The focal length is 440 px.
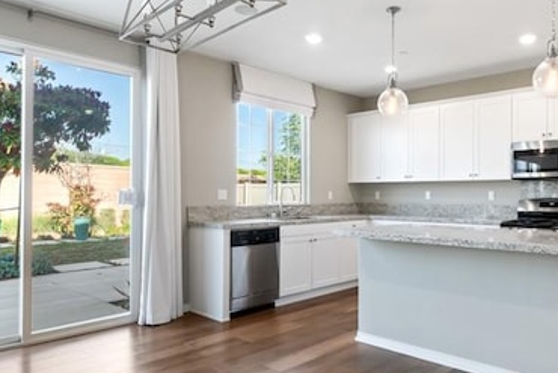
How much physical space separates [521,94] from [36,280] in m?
5.10

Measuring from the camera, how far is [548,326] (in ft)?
8.02

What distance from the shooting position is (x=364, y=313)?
3.54m

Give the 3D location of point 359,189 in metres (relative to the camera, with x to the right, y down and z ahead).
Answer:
(1.29, 0.06, 6.75)

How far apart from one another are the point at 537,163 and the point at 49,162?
15.6 ft

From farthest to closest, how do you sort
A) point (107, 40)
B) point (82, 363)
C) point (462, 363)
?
point (107, 40) → point (82, 363) → point (462, 363)

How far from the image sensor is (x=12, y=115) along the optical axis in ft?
13.2

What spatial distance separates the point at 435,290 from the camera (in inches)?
120

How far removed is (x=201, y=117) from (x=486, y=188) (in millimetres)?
3515

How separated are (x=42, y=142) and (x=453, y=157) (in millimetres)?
4301

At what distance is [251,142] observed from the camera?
5524mm

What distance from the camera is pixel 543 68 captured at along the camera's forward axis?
2496mm

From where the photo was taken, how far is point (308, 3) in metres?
3.53

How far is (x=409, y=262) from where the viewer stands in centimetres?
320

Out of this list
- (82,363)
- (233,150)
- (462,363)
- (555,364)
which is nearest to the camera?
(555,364)

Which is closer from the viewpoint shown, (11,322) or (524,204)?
(11,322)

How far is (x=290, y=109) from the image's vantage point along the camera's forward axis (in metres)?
5.75

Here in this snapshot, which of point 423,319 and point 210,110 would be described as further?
point 210,110

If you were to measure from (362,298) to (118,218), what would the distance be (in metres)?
2.51

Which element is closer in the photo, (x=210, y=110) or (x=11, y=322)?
(x=11, y=322)

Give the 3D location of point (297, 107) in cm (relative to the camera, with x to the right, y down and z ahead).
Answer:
(28, -101, 582)

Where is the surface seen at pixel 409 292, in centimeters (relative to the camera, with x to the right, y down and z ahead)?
(101, 81, 321)

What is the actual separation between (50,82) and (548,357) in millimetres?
4432
